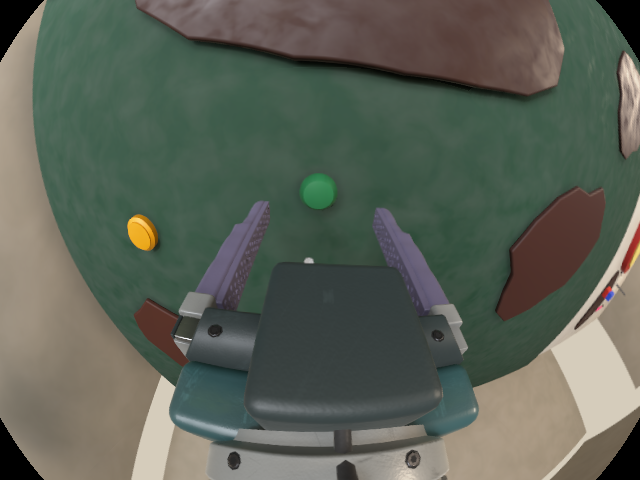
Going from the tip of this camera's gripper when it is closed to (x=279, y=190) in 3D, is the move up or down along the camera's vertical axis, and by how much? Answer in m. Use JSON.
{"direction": "up", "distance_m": 0.028}

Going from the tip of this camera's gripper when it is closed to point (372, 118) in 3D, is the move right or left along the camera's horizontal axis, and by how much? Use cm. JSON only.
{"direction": "right", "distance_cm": 4.5}

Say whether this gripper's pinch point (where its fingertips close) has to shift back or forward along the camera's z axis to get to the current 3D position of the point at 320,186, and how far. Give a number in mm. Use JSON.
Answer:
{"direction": "forward", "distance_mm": 27}

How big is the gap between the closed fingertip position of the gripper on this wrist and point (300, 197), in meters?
0.049

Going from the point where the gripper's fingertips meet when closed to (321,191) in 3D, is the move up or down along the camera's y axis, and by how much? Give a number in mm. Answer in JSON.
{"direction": "up", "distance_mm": 24}

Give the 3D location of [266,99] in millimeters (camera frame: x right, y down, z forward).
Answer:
(-47, -123, 162)

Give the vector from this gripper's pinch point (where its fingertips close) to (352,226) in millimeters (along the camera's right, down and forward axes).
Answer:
(33, 6, 65)

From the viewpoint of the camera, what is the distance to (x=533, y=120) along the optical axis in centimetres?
14.8

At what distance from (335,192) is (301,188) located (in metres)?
0.032

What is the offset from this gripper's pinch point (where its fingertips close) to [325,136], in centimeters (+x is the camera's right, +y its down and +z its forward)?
(0.3, -7.2, 1.4)

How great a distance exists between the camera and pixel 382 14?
0.353 feet

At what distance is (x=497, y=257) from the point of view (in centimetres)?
25.9

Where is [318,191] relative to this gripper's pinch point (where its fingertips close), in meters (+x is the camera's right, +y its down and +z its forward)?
(-0.003, -0.024, 0.028)

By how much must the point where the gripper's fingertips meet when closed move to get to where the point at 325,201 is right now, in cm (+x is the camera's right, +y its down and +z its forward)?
(0.3, -1.6, 3.5)

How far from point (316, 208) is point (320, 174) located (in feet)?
0.106

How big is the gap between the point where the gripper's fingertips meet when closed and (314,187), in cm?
3.9

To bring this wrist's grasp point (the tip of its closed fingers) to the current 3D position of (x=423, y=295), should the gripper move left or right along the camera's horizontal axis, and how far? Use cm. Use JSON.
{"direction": "right", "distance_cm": 4.3}

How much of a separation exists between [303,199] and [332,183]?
0.031 m

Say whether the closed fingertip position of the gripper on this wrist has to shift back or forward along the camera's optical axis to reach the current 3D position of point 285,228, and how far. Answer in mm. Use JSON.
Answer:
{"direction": "forward", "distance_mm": 66}

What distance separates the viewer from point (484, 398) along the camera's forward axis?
1624 millimetres
